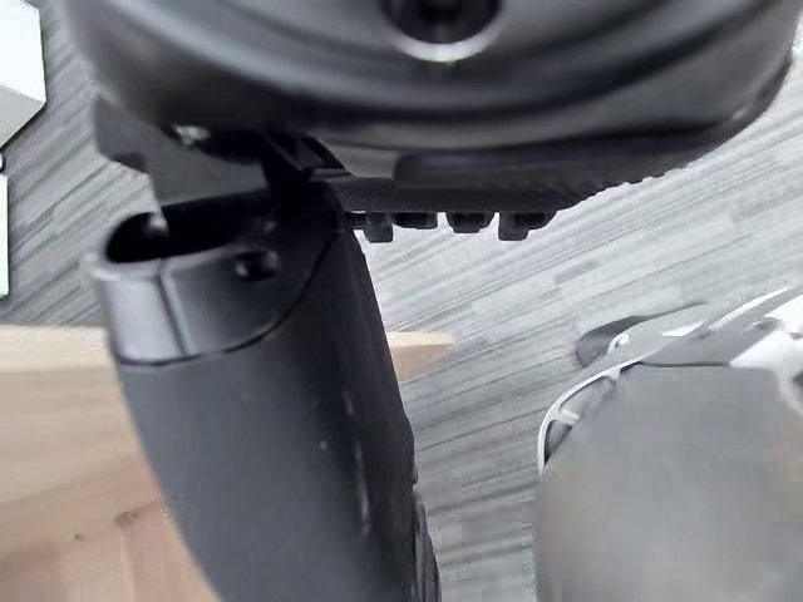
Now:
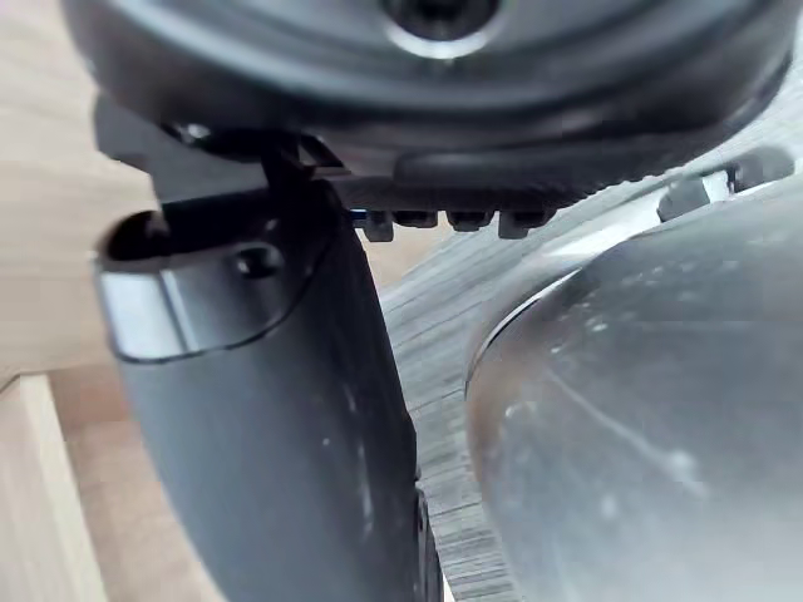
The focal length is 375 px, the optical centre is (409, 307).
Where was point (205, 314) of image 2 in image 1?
moved
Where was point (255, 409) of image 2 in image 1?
moved
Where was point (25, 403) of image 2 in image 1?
out of view
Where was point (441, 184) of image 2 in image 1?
on the gripper
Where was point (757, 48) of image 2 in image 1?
on the gripper
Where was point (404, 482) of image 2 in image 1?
on the gripper
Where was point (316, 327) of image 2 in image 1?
on the gripper
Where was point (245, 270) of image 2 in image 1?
on the gripper
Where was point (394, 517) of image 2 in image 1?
on the gripper
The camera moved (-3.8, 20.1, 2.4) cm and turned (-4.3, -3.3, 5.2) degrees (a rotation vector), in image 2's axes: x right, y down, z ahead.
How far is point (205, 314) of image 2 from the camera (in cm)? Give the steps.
Same point in image 1: it moved, so can't triangulate
Depth: about 4.3 cm
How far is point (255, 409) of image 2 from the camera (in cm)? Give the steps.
Same point in image 1: it moved, so can't triangulate
Depth: about 4.8 cm
